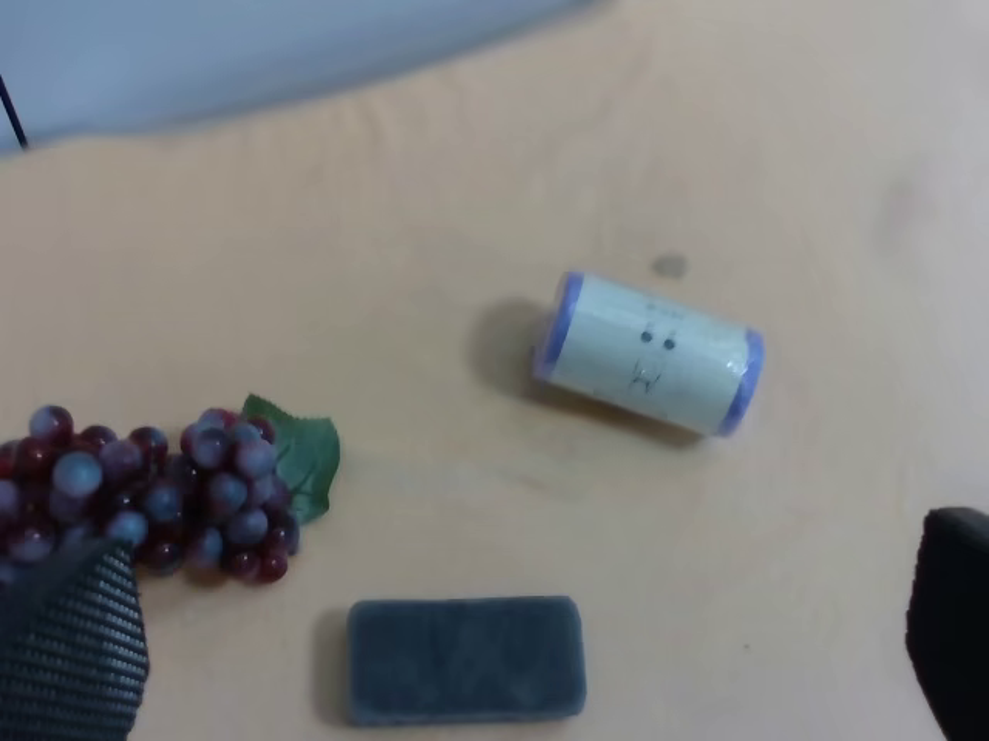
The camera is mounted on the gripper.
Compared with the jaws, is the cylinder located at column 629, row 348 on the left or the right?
right

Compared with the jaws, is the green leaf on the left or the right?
left

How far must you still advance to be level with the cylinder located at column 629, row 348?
36cm

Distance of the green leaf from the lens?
48cm

